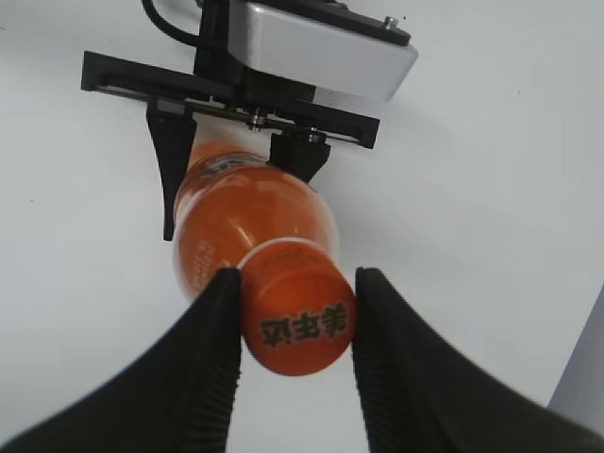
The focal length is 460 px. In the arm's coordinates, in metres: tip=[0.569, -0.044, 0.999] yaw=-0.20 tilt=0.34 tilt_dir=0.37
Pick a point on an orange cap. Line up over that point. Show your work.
Orange cap: at (298, 307)
Spot straight below the gripper: (299, 305)
Offset right in the picture ≈ -0.004 m
Offset up in the picture ≈ 0.005 m
Picture right, in the arm's axes = (cos(yaw), sin(yaw)) = (cos(-0.20), sin(-0.20)) = (0.980, -0.199)
Picture up, in the arm's axes = (-sin(yaw), cos(yaw)) = (0.199, 0.980)
Move = offset right * picture right + offset up * picture up = -0.004 * (0.980, -0.199) + 0.005 * (0.199, 0.980) = (-0.003, 0.006) m
Target = tip + move = (0.569, -0.044) + (-0.003, 0.006) = (0.566, -0.038) m
Length of the move = sqrt((-0.003)^2 + 0.006^2) = 0.007 m
Lined up before moving (within 0.02 m)? 0.007 < 0.02, so yes
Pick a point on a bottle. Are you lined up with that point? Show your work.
Bottle: at (246, 214)
Spot straight below the gripper: (299, 305)
Offset right in the picture ≈ -0.007 m
Offset up in the picture ≈ 0.017 m
Picture right, in the arm's axes = (cos(yaw), sin(yaw)) = (cos(-0.20), sin(-0.20)) = (0.980, -0.199)
Picture up, in the arm's axes = (-sin(yaw), cos(yaw)) = (0.199, 0.980)
Move = offset right * picture right + offset up * picture up = -0.007 * (0.980, -0.199) + 0.017 * (0.199, 0.980) = (-0.003, 0.018) m
Target = tip + move = (0.569, -0.044) + (-0.003, 0.018) = (0.566, -0.026) m
Length of the move = sqrt((-0.003)^2 + 0.018^2) = 0.018 m
Lined up (within 0.02 m)? 0.018 < 0.02, so yes
